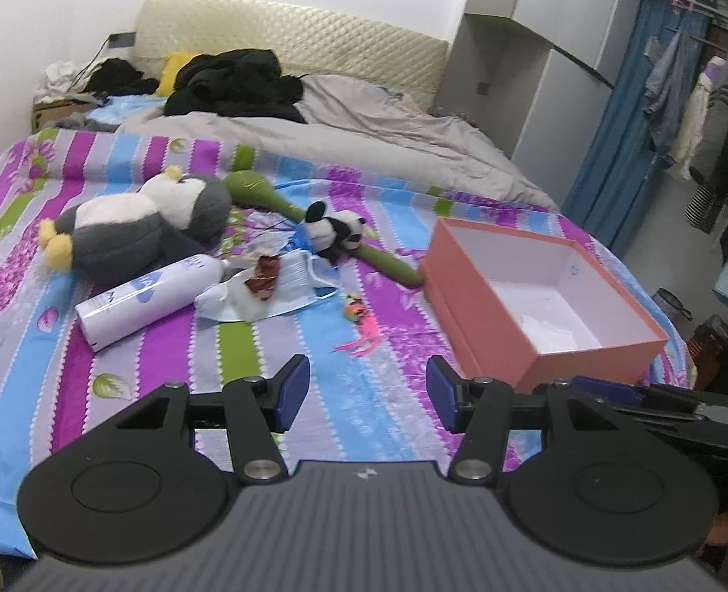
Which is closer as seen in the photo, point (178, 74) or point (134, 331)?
point (134, 331)

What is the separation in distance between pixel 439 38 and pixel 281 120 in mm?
1573

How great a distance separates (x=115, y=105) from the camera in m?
1.065

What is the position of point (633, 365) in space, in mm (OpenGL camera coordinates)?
(407, -111, -420)

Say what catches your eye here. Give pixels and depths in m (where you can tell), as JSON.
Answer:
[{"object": "brown wrapper", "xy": [267, 275], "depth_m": 0.457}, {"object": "grey duvet", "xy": [350, 133]}, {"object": "small panda plush", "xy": [334, 230], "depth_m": 0.556}, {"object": "white bottle", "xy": [144, 297], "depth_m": 0.368}, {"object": "pink feathery trinket", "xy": [362, 326], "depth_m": 0.477}, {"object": "open orange box", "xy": [536, 290], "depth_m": 0.673}]

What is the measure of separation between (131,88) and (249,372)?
1709 millimetres

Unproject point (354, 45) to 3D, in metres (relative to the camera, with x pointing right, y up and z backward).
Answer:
(-0.056, 1.389, -1.637)

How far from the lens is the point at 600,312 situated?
0.568 meters

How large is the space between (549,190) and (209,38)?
237.3cm

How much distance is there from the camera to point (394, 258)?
0.594 m

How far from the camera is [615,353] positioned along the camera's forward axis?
375 millimetres

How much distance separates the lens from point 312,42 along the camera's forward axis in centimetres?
157.5

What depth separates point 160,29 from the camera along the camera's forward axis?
1.251 metres

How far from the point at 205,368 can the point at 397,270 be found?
0.343 meters

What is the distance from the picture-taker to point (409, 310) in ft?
1.778

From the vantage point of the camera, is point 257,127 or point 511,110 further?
point 511,110

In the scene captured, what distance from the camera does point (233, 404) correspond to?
0.084m

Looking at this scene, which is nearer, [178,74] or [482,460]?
[482,460]
